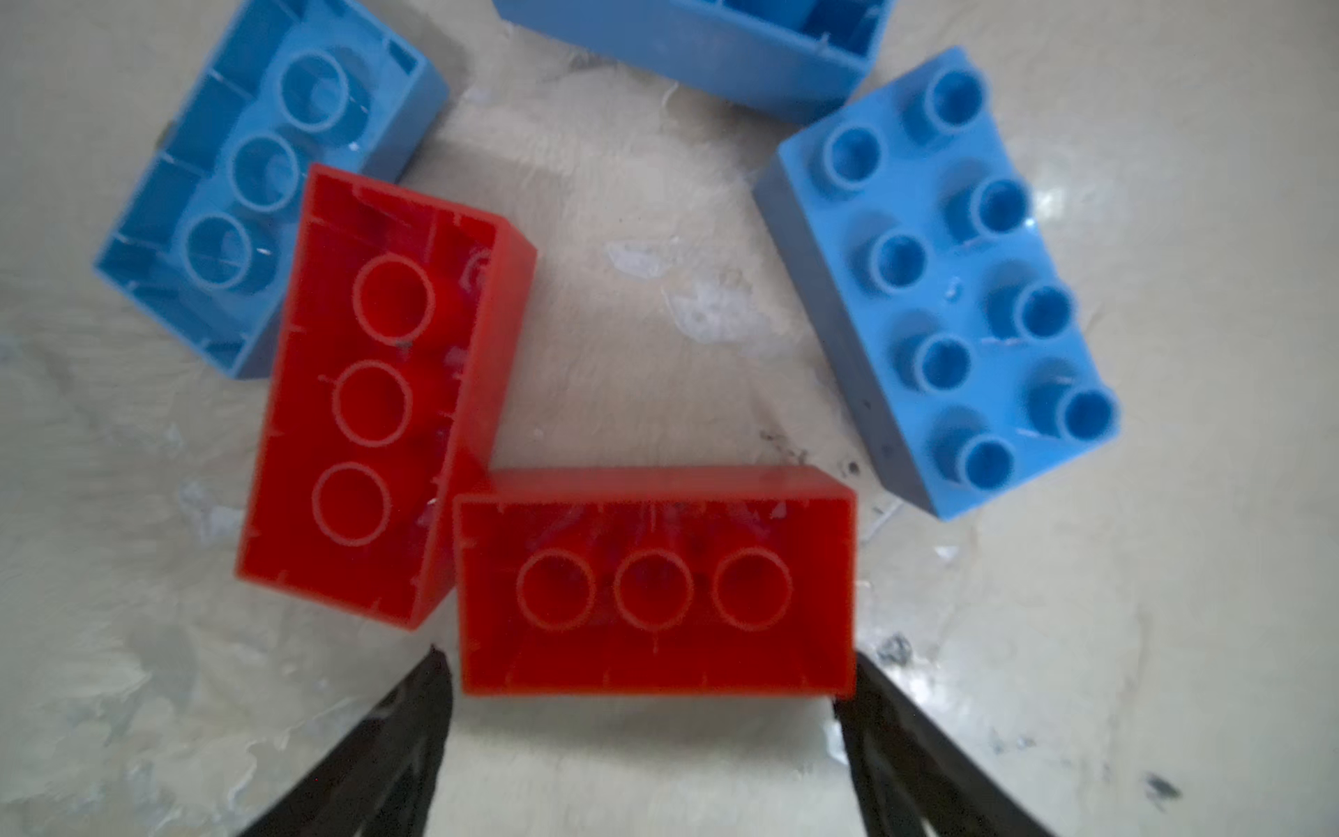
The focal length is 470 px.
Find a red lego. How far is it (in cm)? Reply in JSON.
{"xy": [644, 579], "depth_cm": 8.2}
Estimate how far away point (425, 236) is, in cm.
8.8
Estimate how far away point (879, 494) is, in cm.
9.6
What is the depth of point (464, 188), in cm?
9.4
